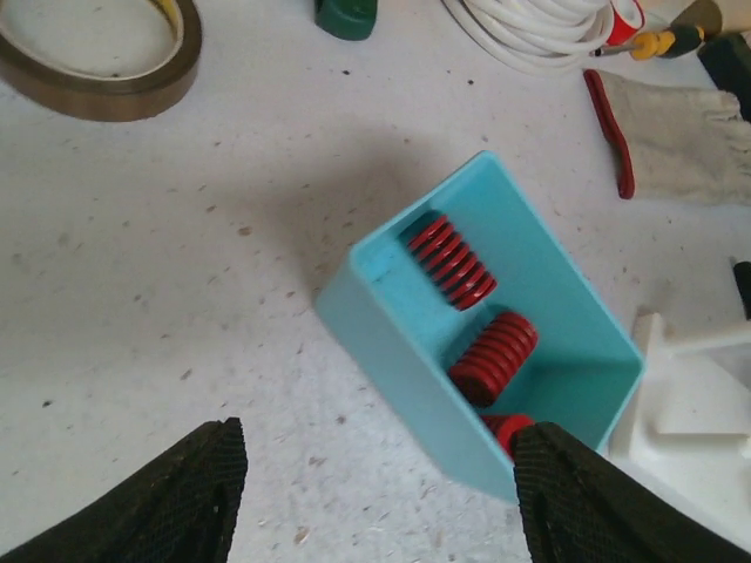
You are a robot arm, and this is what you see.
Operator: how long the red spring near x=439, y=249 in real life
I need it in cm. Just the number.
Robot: 5.1
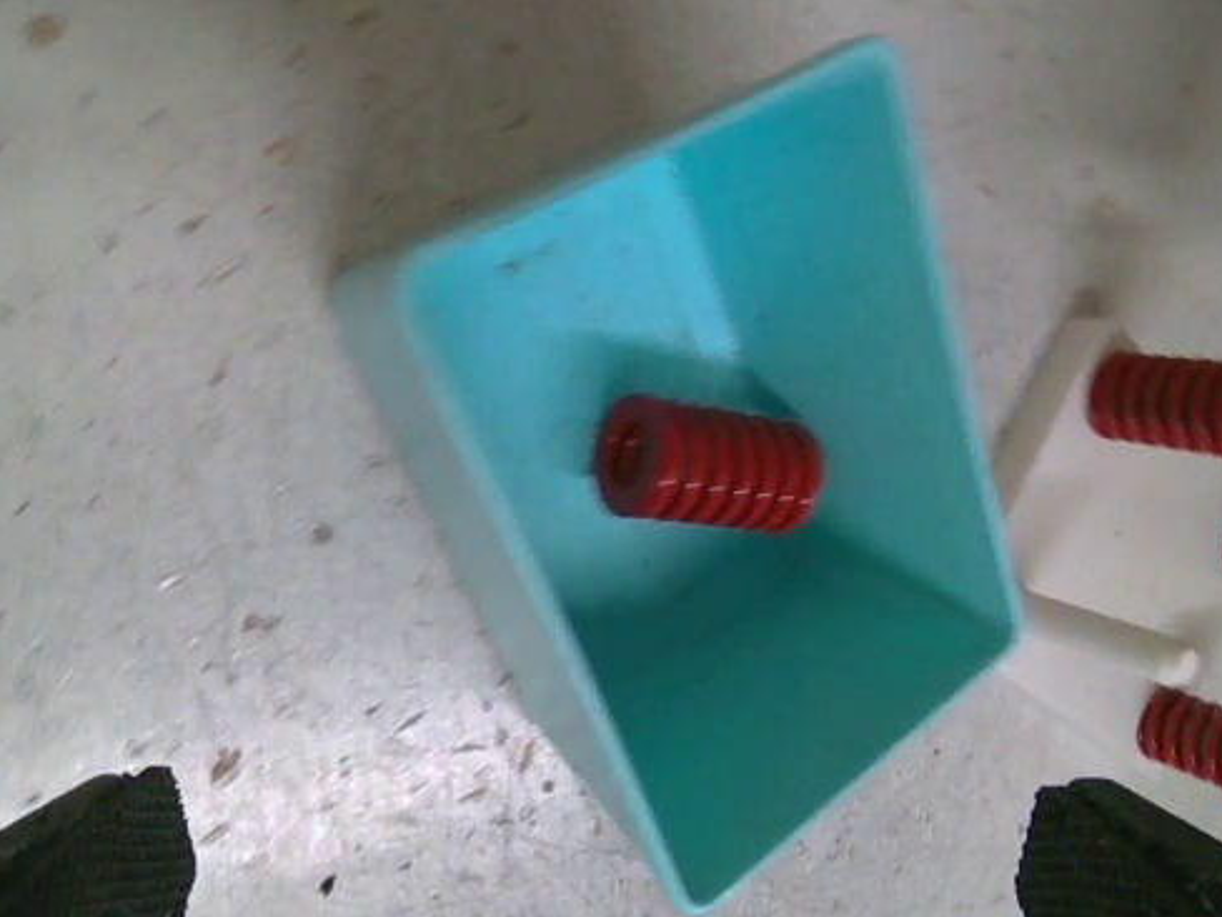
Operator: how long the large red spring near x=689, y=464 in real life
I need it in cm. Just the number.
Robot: 5.6
